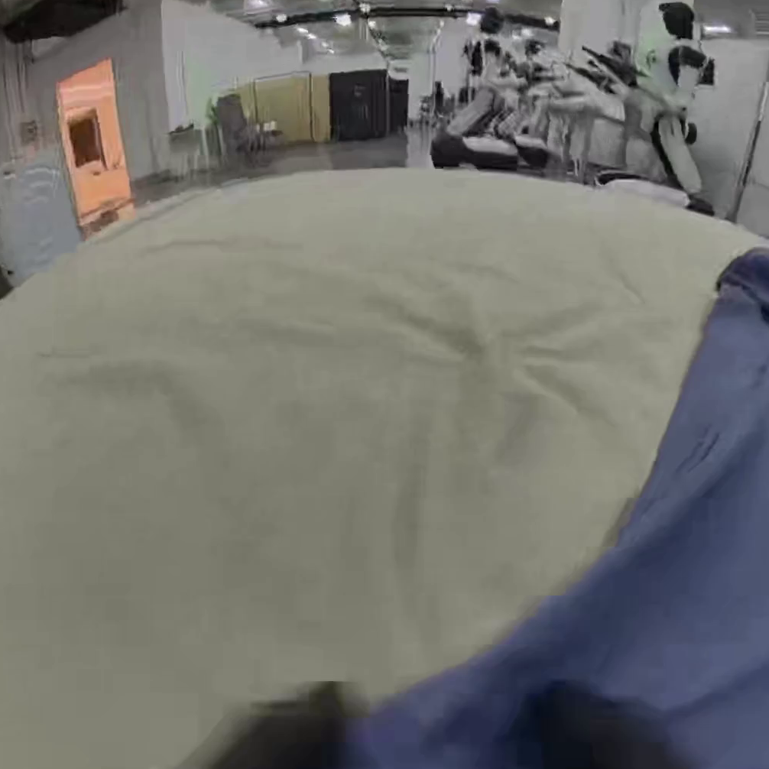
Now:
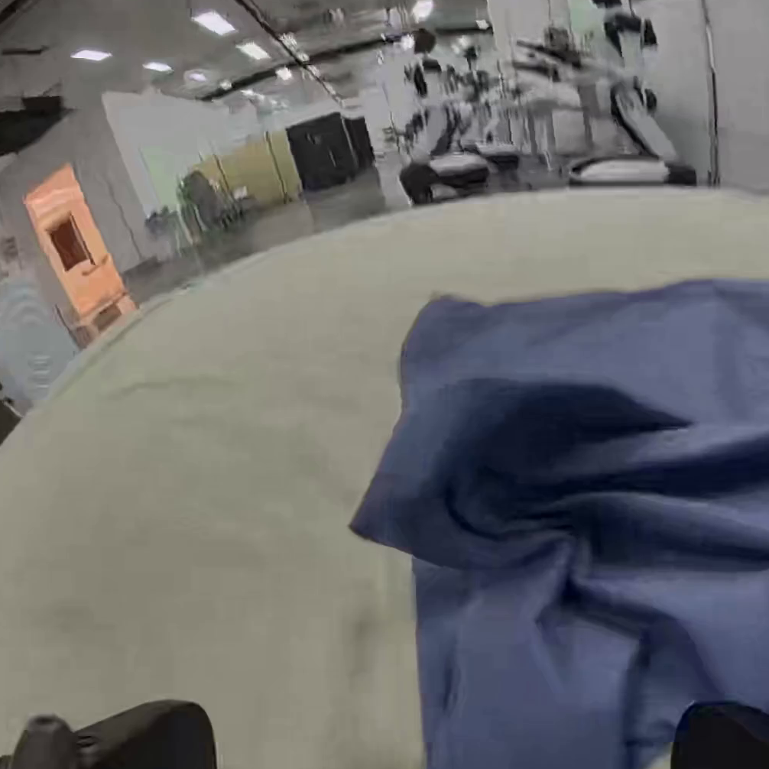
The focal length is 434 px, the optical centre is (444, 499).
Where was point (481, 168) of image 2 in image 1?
[511, 157]
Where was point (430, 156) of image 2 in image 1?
[465, 134]
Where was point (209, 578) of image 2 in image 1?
[288, 350]
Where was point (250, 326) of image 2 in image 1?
[307, 218]
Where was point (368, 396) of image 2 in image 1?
[427, 272]
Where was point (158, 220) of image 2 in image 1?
[181, 135]
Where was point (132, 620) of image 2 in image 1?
[202, 374]
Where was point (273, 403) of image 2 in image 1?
[340, 264]
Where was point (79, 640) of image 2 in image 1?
[135, 391]
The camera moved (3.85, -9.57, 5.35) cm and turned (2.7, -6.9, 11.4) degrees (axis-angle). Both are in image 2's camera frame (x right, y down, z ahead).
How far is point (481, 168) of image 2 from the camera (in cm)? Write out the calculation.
Match in image 1: (511, 157)
Lens distortion: too large to triangulate
Depth ≈ 276.7 cm
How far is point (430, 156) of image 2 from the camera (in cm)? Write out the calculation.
Match in image 1: (465, 134)
Lens distortion: too large to triangulate
Depth ≈ 277.2 cm
